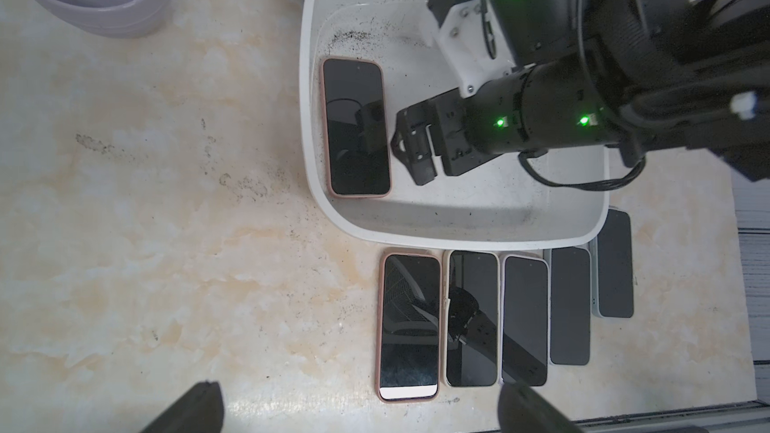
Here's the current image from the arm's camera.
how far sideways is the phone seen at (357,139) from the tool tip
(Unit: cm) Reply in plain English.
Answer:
The horizontal offset in the image from the tool tip to the phone seen at (357,139) is 1.0 centimeters to the right.
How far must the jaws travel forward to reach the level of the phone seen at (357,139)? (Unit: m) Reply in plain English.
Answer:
The along-axis distance from the fingertips to the phone seen at (357,139) works out to 0.267 meters.
